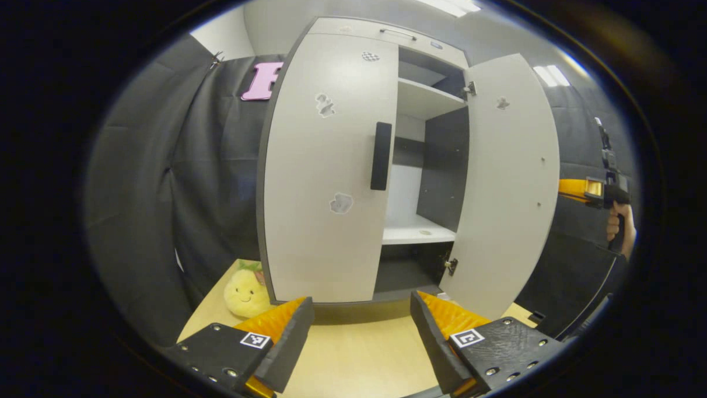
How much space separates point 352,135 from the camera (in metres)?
0.365

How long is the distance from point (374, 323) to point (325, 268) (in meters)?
0.314

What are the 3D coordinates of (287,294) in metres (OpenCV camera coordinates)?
(-0.173, 0.276, 0.399)

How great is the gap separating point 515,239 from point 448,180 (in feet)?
1.058

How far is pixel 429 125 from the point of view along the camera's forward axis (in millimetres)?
647

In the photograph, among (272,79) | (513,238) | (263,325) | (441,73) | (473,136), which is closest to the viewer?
(263,325)

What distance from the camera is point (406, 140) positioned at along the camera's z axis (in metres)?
0.681

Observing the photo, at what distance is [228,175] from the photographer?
0.768 metres

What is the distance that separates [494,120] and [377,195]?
377 mm

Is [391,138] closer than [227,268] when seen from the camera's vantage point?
Yes

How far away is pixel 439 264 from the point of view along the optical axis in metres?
0.566

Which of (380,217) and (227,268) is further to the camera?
(227,268)

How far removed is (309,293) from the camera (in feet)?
1.345

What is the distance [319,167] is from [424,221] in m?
0.463

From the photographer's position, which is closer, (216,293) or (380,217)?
(380,217)

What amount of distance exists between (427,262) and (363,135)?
0.576m

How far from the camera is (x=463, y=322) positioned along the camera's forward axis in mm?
76

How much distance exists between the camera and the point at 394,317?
50.7 centimetres

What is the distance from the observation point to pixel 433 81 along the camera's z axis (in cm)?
56.2

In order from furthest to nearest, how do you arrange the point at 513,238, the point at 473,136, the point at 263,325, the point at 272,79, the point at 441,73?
1. the point at 272,79
2. the point at 441,73
3. the point at 473,136
4. the point at 513,238
5. the point at 263,325

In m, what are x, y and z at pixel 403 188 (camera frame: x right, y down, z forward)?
(0.199, -0.050, 0.724)

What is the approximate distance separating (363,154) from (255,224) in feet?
2.415

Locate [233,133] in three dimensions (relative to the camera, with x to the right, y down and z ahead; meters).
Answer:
(-0.616, -0.385, 0.751)
